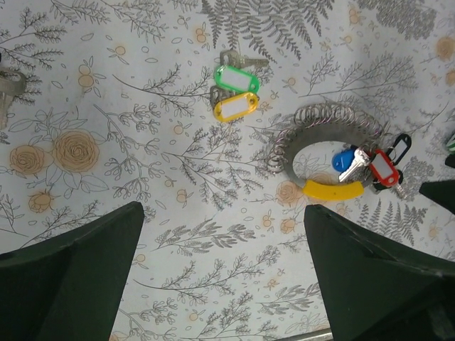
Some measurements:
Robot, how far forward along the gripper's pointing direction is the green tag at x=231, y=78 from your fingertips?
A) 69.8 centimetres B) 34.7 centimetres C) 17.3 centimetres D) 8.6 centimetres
C)

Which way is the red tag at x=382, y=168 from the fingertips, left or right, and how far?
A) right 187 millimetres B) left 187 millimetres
A)

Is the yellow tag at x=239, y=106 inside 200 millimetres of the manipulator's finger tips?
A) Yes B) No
A)

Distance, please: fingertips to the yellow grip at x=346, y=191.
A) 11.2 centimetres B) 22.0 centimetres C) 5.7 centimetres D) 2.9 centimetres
B)

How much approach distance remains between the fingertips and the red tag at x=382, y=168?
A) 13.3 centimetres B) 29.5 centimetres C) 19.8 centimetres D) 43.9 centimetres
A)

